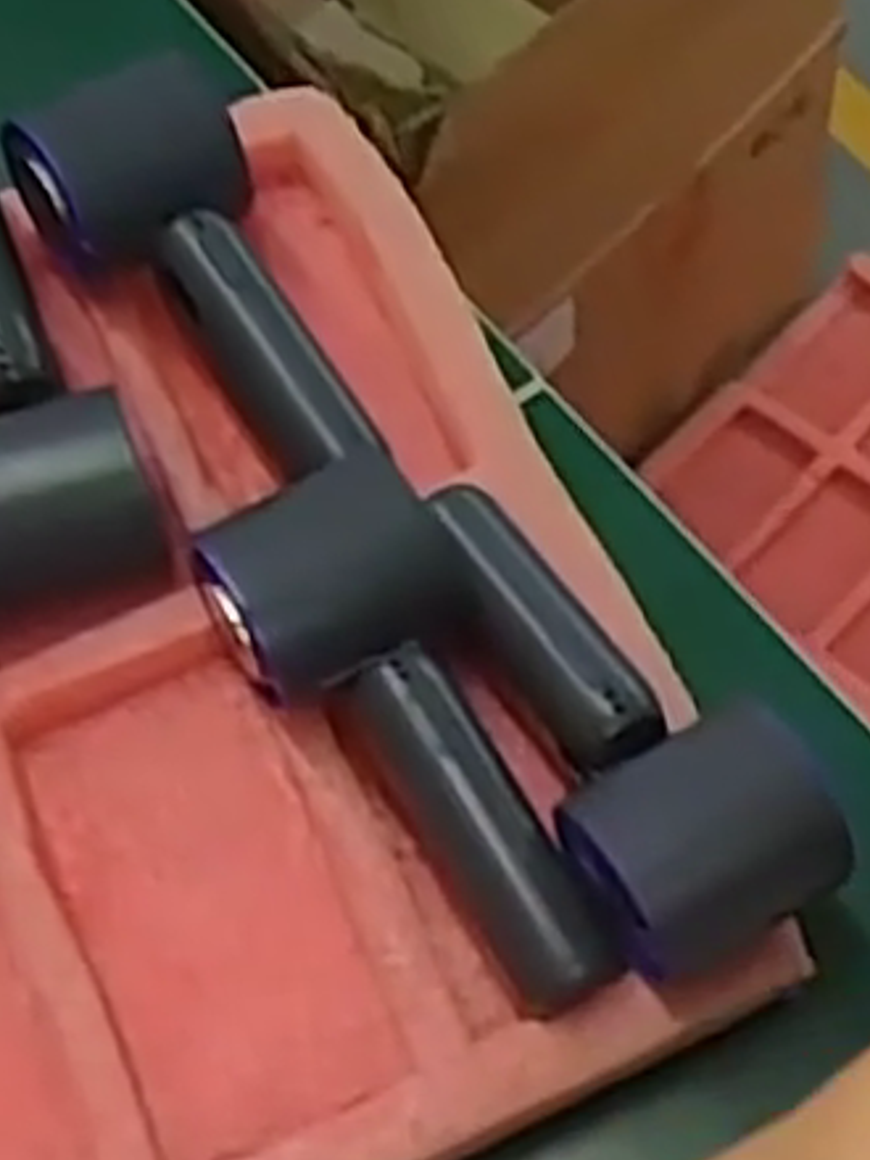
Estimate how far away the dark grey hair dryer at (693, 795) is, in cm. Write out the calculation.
Opposite edges: (452, 488), (731, 958)
Real size ≈ 14.1 cm
Apparent size = √((731 − 452)² + (958 − 488)²) = 547 px
Focal length ≈ 1870 px
Distance = focal length × real size / apparent size = 1870 × 14.1 / 547 = 48.2 cm
